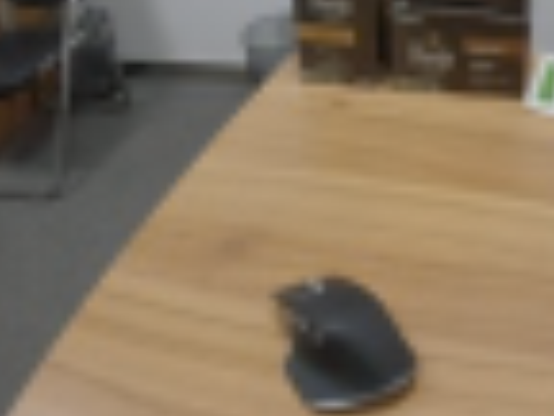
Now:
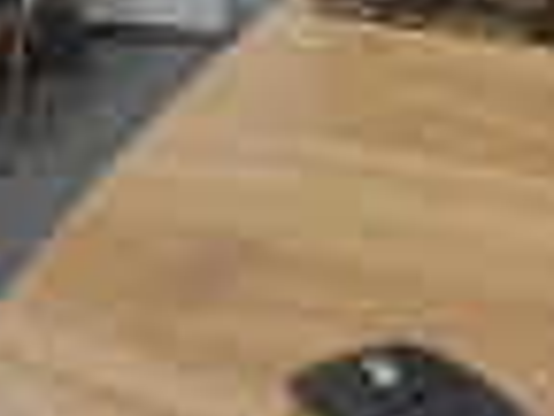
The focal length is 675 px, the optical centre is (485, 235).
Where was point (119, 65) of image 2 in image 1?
[152, 99]
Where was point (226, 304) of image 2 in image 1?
[243, 264]
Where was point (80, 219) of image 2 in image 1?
[155, 222]
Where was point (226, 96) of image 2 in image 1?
[242, 143]
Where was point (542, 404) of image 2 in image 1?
[408, 310]
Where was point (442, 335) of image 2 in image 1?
[358, 276]
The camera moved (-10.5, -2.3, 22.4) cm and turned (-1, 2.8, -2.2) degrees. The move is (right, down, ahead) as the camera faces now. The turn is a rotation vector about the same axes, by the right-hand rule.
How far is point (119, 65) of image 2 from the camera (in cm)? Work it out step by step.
Match in image 1: (152, 99)
Lens distortion: too large to triangulate
Depth ≈ 186.0 cm
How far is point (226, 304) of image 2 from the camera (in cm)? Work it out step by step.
Match in image 1: (243, 264)
Lens distortion: too large to triangulate
Depth ≈ 28.1 cm
